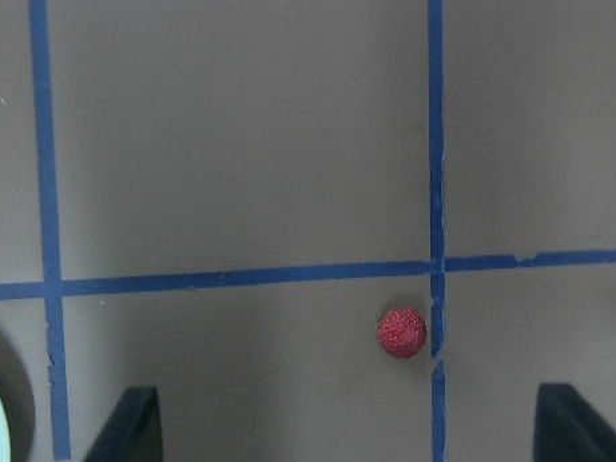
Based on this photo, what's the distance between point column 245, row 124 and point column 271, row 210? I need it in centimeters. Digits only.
5.6
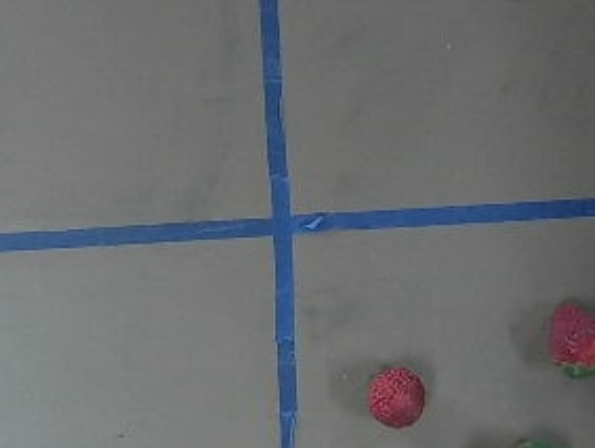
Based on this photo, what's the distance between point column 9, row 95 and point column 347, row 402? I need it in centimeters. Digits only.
24.4
